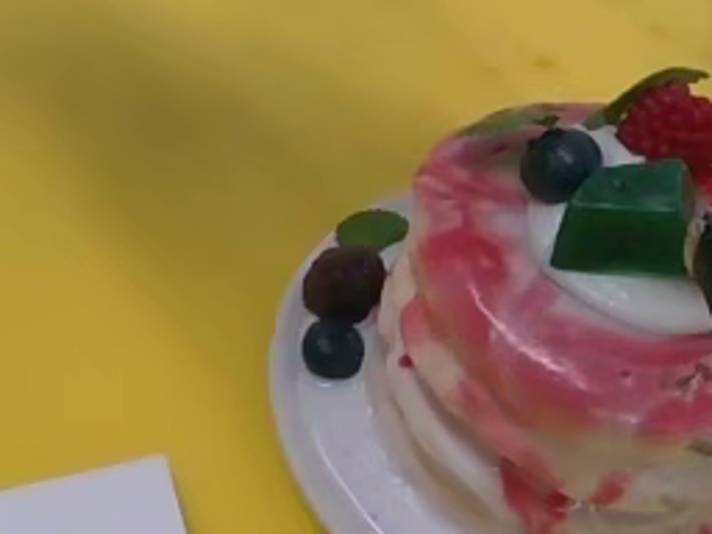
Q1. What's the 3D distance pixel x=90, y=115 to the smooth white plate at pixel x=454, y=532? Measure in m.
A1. about 0.154 m

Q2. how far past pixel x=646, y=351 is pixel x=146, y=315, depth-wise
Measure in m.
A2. about 0.074 m

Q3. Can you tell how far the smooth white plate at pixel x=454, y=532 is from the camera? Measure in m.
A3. about 0.222 m

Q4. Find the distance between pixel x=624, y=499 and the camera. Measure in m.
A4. about 0.200 m

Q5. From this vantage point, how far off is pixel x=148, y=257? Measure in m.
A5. about 0.272 m

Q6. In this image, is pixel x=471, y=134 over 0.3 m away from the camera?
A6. no

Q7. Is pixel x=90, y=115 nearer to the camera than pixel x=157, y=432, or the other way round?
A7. pixel x=157, y=432

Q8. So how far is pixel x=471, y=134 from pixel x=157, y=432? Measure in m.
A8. about 0.095 m

